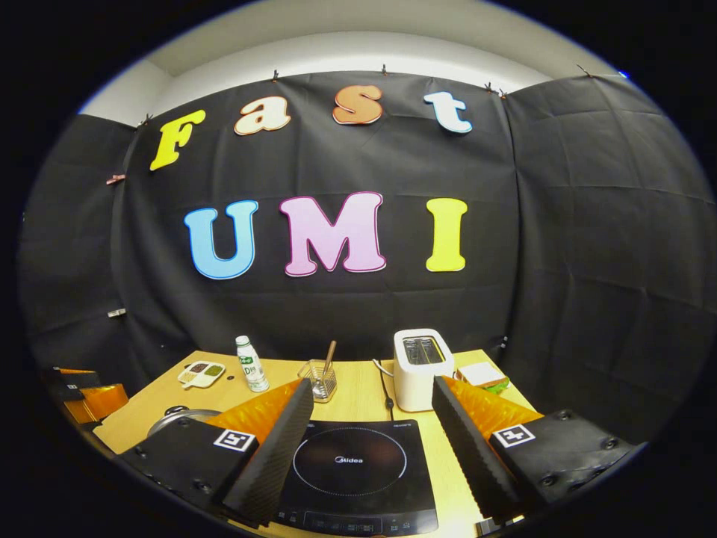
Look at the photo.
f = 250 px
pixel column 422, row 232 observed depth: 34.4 inches
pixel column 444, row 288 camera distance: 35.5 inches
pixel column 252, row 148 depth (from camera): 31.3 inches
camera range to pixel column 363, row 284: 35.2 inches
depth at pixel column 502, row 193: 34.0 inches
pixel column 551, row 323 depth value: 27.9 inches
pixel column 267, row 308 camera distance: 35.1 inches
